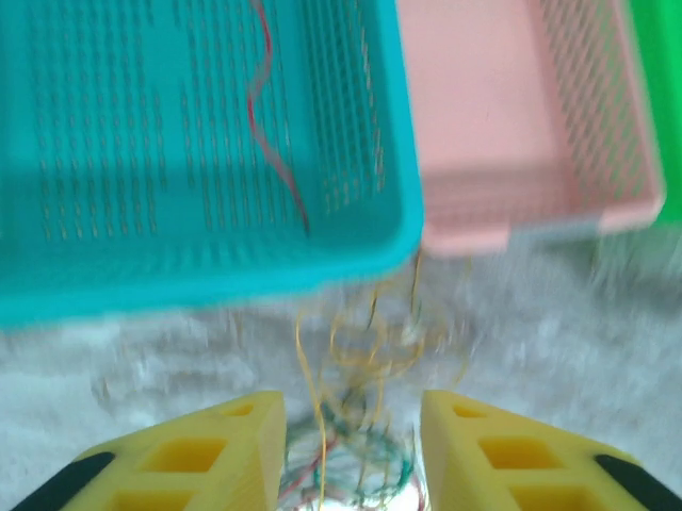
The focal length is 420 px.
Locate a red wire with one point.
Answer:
(265, 146)

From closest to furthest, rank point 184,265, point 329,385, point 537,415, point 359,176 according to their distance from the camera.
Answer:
point 184,265
point 359,176
point 329,385
point 537,415

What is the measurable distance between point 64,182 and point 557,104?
0.41m

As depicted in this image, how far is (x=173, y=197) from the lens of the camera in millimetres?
288

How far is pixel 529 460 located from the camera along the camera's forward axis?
7.0cm

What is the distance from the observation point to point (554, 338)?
371 millimetres

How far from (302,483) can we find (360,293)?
143mm

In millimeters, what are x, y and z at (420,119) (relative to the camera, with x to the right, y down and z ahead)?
(62, -115, 352)

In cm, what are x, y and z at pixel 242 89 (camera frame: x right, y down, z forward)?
(-7.7, -12.4, 31.0)

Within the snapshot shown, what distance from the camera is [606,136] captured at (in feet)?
1.13

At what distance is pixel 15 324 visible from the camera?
0.17m

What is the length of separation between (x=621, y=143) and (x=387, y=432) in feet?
0.97

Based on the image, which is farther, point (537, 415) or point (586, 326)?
point (586, 326)

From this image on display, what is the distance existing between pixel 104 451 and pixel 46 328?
0.25 m

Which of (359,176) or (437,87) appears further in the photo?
(437,87)

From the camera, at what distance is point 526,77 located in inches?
15.29

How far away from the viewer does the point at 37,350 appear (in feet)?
0.85

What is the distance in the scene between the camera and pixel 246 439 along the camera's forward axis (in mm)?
68
